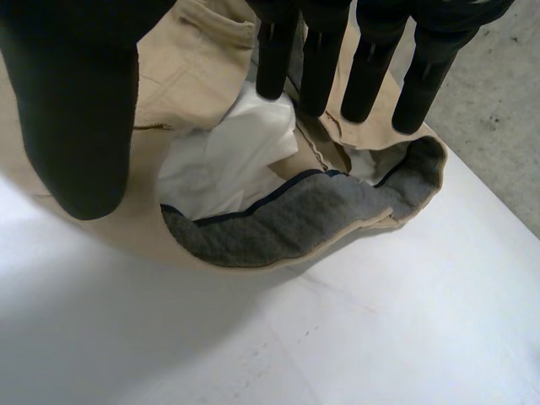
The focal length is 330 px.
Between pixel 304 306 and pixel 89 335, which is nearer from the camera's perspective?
pixel 89 335

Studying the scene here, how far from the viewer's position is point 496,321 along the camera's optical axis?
266 mm

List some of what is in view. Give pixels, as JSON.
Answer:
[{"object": "waistband", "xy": [295, 223]}]

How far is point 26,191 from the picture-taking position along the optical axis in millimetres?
144

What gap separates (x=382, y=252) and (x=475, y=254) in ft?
0.492

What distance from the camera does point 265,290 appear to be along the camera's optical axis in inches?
6.65

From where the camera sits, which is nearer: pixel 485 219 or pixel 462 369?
pixel 462 369

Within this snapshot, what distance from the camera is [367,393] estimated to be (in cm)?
16.5

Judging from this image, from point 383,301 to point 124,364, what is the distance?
0.150 meters

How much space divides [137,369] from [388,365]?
132 millimetres

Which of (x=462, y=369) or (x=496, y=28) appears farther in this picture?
(x=496, y=28)

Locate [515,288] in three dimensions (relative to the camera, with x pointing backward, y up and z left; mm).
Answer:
(-328, -88, -248)

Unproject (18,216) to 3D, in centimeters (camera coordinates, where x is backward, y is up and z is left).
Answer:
(-13.8, -0.7, 10.4)

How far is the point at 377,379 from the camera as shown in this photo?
0.172 m

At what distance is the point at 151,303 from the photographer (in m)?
0.141

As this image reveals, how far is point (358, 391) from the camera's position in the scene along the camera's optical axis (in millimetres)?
163

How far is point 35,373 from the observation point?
4.51 inches

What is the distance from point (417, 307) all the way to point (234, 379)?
5.50 inches
